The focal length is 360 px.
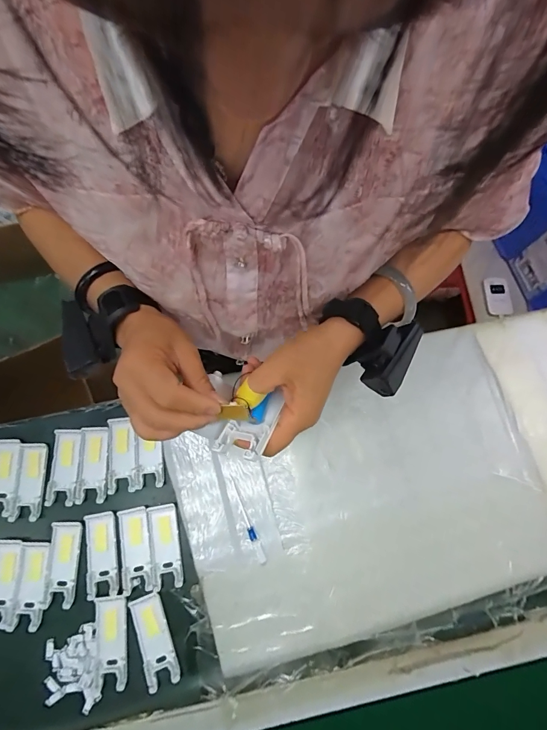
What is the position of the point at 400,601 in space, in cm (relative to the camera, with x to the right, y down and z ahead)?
(16.8, 31.2, 47.5)

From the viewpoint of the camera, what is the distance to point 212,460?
1.682ft

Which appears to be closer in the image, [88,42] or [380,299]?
[88,42]

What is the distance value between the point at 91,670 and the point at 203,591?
167 millimetres

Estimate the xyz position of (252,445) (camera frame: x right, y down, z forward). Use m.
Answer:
(-0.016, 0.062, 0.280)

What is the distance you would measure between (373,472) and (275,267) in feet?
1.200

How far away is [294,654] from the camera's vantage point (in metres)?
0.456

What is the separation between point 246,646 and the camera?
459 mm

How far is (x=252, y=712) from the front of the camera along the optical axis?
1.449ft

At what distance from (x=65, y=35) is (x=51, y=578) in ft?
1.909

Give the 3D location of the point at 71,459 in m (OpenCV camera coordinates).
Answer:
(-0.295, 0.136, 0.522)

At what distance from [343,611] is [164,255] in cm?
48.3

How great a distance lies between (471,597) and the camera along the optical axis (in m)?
0.471

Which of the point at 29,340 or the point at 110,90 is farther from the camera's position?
the point at 29,340

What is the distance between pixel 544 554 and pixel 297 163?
1.896ft

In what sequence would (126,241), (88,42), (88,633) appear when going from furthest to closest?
(88,633), (126,241), (88,42)

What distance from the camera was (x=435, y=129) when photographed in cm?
21.1

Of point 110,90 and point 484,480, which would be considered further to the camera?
point 484,480

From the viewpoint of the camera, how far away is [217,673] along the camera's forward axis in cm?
45.6

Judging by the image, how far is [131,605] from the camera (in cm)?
47.4

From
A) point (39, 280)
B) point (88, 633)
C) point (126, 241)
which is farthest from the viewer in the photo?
point (39, 280)

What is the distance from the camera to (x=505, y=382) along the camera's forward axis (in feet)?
1.783

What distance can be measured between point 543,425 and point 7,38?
0.685 meters
